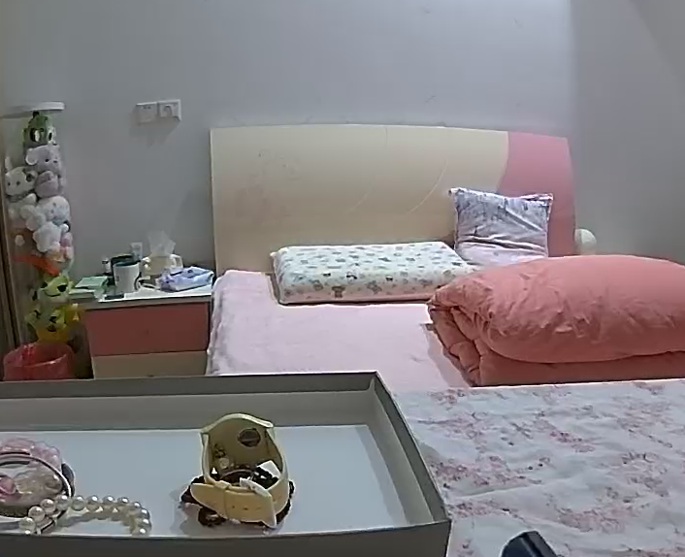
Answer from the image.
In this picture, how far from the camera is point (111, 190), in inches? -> 86.1 in
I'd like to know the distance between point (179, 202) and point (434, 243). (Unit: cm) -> 99.0 cm
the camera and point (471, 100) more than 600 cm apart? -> no
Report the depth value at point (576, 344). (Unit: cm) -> 118.4 cm
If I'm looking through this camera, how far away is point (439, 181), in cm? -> 231.3 cm
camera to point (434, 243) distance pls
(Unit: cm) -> 230.7 cm
